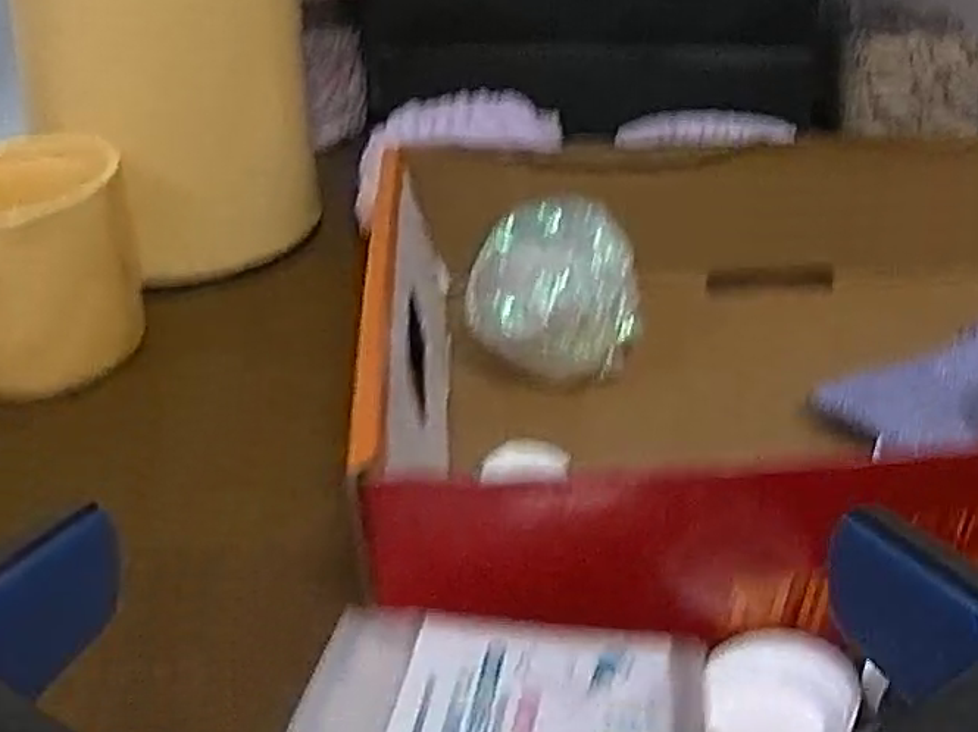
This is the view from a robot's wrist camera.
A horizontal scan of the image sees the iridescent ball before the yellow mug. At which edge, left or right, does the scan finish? left
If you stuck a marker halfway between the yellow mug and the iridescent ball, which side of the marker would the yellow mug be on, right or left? left
